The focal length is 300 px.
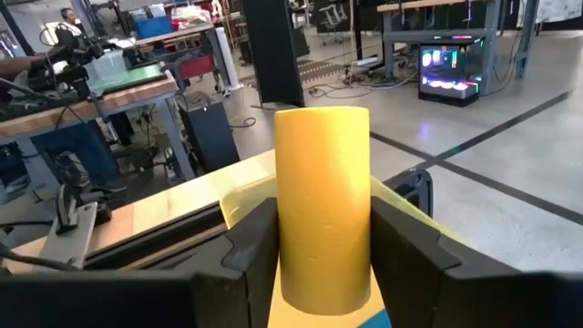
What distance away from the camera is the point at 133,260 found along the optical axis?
29.6 cm

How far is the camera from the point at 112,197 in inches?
79.70

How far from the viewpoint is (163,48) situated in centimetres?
381.6

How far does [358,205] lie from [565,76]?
141.98 inches

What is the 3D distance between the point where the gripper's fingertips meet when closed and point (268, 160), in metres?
0.357

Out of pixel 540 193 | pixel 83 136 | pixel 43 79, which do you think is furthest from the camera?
pixel 83 136

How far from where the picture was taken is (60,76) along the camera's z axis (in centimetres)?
121.2

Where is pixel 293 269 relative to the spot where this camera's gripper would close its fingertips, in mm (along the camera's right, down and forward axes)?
(-9, 15, -17)

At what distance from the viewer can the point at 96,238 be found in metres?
0.366

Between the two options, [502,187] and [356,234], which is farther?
[502,187]

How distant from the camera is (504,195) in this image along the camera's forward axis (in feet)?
4.855

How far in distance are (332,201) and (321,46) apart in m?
5.495

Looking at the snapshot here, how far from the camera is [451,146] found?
6.524 feet

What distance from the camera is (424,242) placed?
68 mm

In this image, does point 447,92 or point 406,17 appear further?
point 406,17

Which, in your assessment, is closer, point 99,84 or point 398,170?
point 99,84

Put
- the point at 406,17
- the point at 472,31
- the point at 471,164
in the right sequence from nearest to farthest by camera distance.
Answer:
1. the point at 471,164
2. the point at 472,31
3. the point at 406,17

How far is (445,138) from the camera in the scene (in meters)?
2.088

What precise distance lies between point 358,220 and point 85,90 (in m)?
1.567

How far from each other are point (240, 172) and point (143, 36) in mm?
3692

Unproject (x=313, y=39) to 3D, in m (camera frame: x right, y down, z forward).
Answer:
(0.446, -2.262, 5.432)

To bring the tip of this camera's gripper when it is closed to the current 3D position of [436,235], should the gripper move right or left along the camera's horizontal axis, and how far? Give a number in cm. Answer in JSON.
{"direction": "right", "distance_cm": 2.6}

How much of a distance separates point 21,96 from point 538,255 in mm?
2245

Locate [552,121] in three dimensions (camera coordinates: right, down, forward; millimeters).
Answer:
(1815, -280, 2016)

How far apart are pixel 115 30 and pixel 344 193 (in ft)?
13.085

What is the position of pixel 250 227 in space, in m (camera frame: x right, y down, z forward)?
(-0.010, 0.017, 0.079)

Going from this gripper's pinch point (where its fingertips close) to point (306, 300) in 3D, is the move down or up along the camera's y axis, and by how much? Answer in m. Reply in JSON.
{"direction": "down", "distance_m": 0.024}
